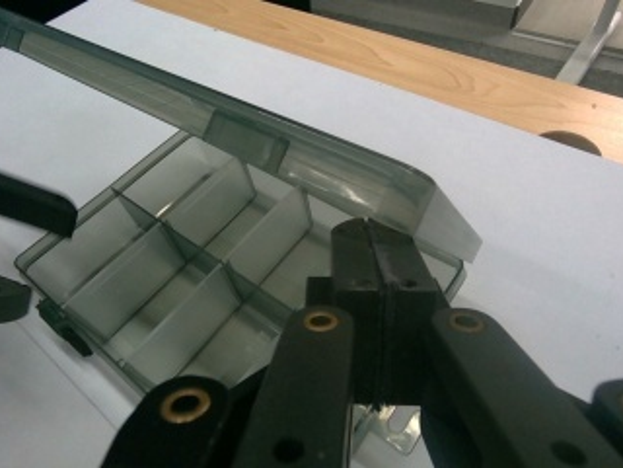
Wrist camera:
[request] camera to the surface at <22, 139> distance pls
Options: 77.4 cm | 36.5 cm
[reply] 36.5 cm
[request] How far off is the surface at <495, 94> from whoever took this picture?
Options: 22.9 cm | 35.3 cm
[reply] 35.3 cm
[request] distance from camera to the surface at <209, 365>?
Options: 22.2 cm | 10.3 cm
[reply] 22.2 cm
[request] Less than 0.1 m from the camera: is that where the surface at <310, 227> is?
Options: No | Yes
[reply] No
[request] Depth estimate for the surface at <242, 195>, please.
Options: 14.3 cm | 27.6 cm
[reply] 27.6 cm
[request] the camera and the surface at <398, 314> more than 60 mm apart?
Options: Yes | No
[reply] Yes
